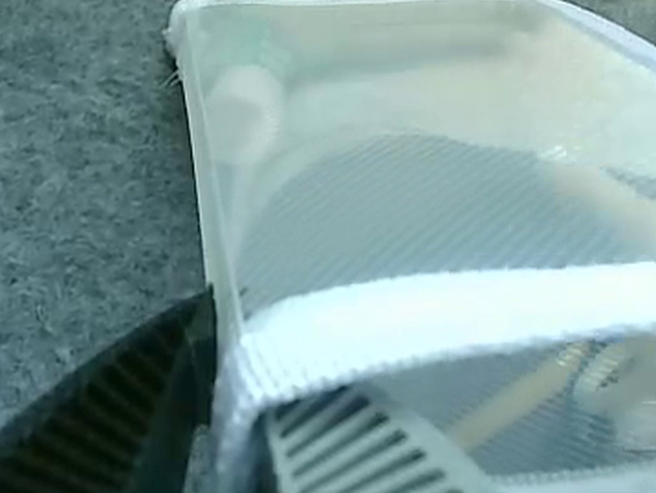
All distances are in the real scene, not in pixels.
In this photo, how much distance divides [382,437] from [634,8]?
0.25 metres

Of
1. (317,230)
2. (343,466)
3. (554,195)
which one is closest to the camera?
(343,466)

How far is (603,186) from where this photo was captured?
27.9 cm

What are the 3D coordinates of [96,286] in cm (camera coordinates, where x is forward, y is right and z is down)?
(27.8, -7.9, 1.4)

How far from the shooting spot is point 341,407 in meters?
0.10

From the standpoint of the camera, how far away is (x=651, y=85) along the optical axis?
0.29 m

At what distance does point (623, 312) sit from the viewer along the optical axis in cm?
11.3

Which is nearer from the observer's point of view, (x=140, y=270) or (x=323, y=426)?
(x=323, y=426)

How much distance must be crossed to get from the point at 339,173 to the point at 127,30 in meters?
0.09

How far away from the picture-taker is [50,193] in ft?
0.91

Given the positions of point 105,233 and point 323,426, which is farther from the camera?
point 105,233

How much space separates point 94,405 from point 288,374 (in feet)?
0.08

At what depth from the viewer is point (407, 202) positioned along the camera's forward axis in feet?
0.87

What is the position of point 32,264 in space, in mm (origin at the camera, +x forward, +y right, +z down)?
(275, -101, 7)

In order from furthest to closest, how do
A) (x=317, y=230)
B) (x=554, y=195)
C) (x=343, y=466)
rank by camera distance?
1. (x=554, y=195)
2. (x=317, y=230)
3. (x=343, y=466)

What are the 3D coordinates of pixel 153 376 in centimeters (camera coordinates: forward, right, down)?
(11.4, -2.4, 1.8)

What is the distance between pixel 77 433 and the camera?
0.326 ft

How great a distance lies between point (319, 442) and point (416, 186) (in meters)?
0.18

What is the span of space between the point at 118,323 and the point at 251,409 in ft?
0.60

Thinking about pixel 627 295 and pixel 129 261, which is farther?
pixel 129 261

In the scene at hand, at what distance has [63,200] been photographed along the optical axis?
27.7 cm

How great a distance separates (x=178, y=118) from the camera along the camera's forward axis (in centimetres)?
28.2

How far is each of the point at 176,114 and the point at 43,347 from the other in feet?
0.30
